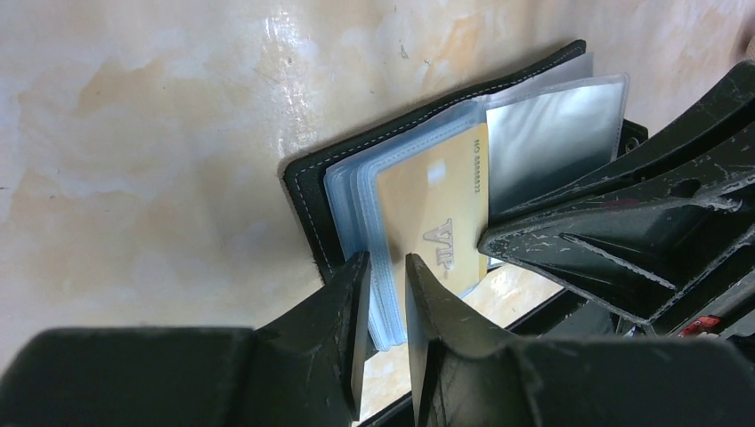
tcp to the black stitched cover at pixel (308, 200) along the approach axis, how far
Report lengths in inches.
Approximately 0.2 inches.
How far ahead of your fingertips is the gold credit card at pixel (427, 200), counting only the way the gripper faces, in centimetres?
Estimated 1.9 centimetres.
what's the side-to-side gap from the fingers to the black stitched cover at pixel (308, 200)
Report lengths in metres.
I'd say 0.025 metres left.
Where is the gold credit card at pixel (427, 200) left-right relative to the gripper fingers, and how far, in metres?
0.017 metres right, approximately.
